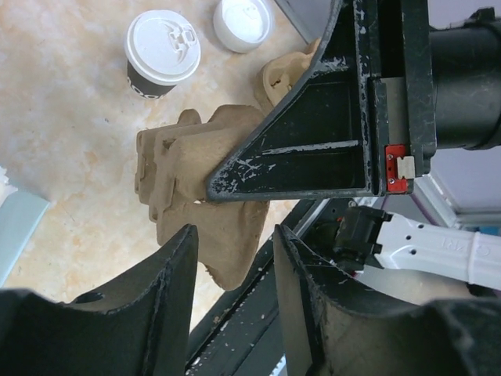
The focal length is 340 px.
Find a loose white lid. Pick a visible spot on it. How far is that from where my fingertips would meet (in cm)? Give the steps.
Where the fingertips would meet: pixel (234, 232), depth ≈ 14.9 cm
Loose white lid: pixel (243, 20), depth ≈ 53.4 cm
Ahead = object depth − fingertip depth = 53.4 − 14.9 = 38.5 cm
Right of the fingertips ≈ 1.3 cm
Down from the fingertips ≈ -28.5 cm
Distance = √(ahead² + right² + down²) = √(38.5² + 1.3² + (-28.5)²) = 47.9 cm
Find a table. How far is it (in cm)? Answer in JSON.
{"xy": [16, 103], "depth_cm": 42.9}
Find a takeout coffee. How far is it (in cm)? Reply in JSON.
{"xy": [162, 51], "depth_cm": 39.5}
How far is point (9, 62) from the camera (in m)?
0.430
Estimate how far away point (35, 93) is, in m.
0.439
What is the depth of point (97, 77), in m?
0.473
